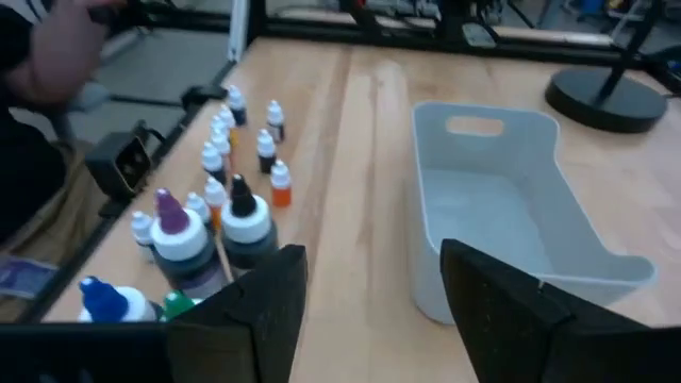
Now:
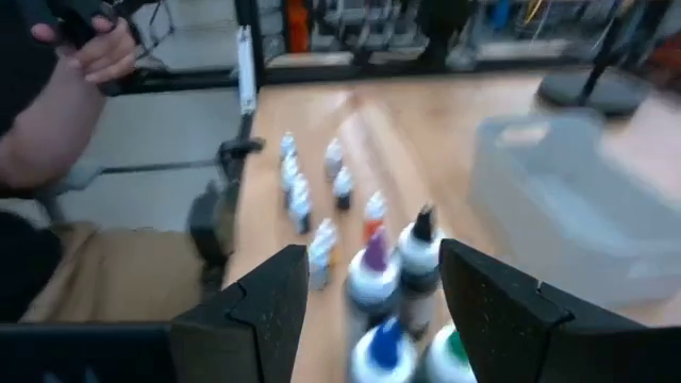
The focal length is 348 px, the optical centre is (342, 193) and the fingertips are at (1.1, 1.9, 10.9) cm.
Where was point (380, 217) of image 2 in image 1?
[286, 186]
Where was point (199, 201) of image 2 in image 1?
[113, 135]
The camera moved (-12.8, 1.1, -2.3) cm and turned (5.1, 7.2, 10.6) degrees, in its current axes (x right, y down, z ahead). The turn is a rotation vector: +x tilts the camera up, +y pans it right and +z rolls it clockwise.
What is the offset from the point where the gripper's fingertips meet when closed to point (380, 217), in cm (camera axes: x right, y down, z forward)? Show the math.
Match in image 1: (286, 186)
Lens distortion: small
Without the rotation = (286, 186) rotated by (-5.1, -7.2, -10.6) degrees = (242, 232)
Disparity in x = 242 - 380 = -138 px
Pixels from centre = 242 - 342 = -100 px
Depth = (focal length · move right - pixels from centre · move ahead) / disparity = (348 · (-12.8) - (-100) · (-2.3)) / (-138) = (-4454.4 - 230) / (-138) = -4684.4 / (-138) = 33.9 cm
Right of the camera = (x - centre x) · depth / focal length = (380 - 342) · 33.9 / 348 = 3.7 cm
Down from the camera = (y - centre y) · depth / focal length = (217 - 193) · 33.9 / 348 = 2.3 cm
Offset = (right, down, depth) - fingertips = (3.7, 2.3, 33.9) - (1.1, 1.9, 10.9) = (2.6, 0.4, 23.0) cm
Would closing now pinch that exact spot? no
